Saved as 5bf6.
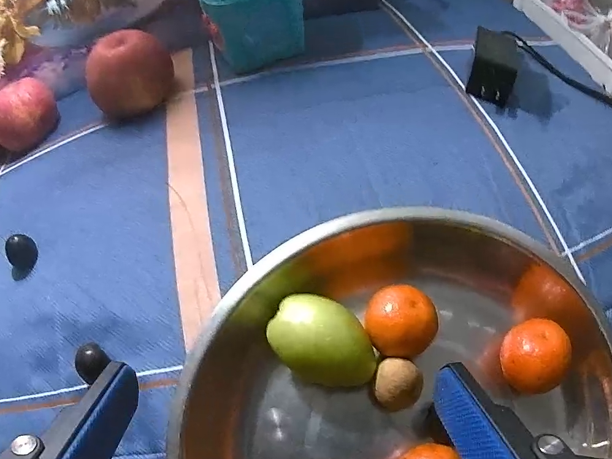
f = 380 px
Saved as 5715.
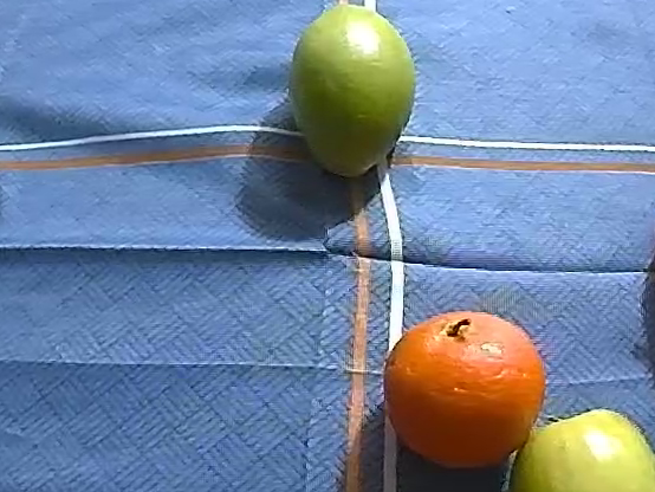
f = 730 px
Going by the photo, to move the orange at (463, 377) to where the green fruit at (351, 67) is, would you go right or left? left
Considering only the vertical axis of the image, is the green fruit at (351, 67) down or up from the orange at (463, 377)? up
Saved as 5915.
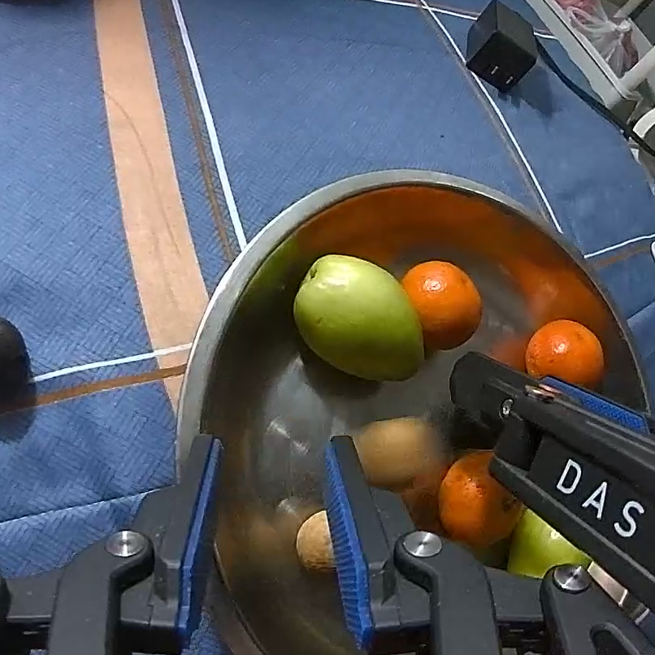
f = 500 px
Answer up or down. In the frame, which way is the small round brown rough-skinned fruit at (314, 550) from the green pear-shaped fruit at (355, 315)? down
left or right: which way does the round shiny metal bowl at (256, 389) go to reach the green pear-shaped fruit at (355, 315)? right
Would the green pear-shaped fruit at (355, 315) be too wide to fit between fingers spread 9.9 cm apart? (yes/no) no
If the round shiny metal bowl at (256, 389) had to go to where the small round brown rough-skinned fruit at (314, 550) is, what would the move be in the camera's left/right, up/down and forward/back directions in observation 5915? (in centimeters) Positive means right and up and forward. [+1.9, -4.9, -2.7]
